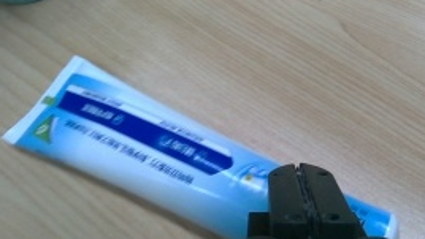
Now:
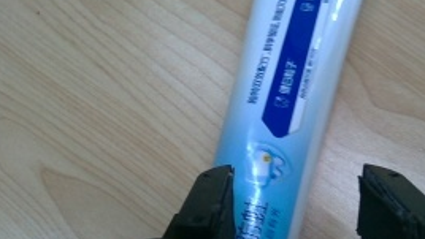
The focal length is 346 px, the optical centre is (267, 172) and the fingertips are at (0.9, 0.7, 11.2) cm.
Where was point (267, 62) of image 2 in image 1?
[157, 161]
